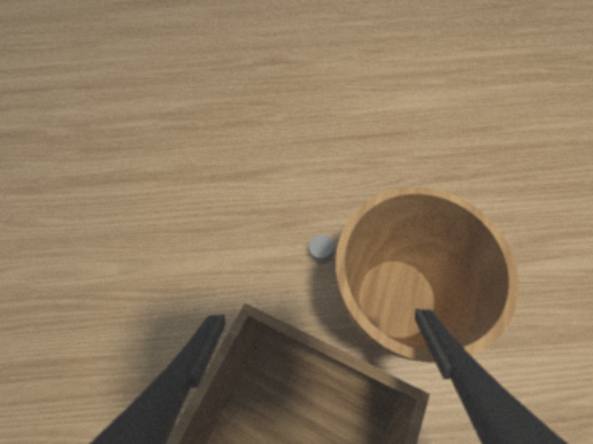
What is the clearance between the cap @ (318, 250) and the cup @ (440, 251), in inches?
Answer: 0.7 inches.
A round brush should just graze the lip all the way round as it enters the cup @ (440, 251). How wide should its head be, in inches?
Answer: 2.8 inches.
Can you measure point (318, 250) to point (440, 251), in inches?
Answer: 3.0 inches.
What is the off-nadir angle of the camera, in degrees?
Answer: 26°.
